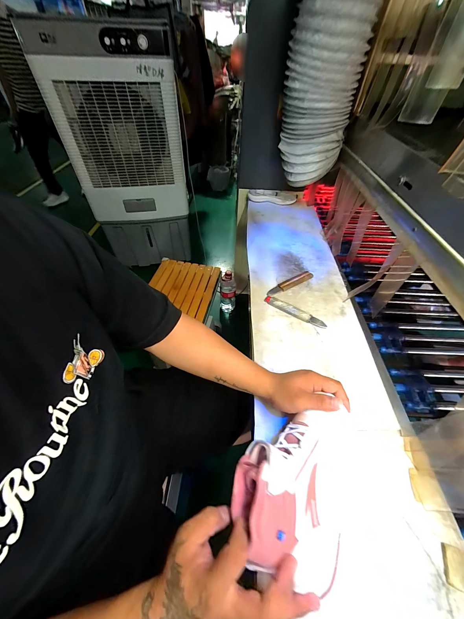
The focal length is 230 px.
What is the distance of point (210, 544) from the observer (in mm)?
278

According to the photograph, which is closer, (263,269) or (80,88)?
(263,269)

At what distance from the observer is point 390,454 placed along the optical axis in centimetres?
39.7

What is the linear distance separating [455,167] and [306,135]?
1.714 feet

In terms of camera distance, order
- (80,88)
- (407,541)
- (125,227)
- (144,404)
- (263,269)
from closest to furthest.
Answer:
(407,541), (144,404), (263,269), (80,88), (125,227)

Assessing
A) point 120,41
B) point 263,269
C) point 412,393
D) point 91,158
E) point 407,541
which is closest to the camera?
point 407,541

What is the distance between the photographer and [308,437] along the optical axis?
1.088 ft

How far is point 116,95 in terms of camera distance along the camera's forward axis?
3.347 ft

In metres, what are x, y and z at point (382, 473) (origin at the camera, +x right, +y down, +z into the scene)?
(0.245, 0.267, 0.376)

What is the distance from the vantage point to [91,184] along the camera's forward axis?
4.179 ft

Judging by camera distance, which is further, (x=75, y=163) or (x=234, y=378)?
(x=75, y=163)

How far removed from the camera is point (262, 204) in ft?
3.350

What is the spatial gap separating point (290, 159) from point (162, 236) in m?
1.035

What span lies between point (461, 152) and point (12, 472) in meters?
0.701

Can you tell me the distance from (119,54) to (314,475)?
1.431m

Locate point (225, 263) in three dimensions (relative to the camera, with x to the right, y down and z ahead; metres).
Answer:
(-0.055, -0.389, 1.969)

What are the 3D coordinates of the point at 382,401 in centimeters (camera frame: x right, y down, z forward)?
(30.2, 18.5, 46.5)

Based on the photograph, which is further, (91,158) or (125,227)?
(125,227)

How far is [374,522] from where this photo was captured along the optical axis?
0.339 meters

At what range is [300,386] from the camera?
37.4cm

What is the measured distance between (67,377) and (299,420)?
0.318 m

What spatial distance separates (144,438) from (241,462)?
0.225 metres

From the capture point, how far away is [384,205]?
586mm
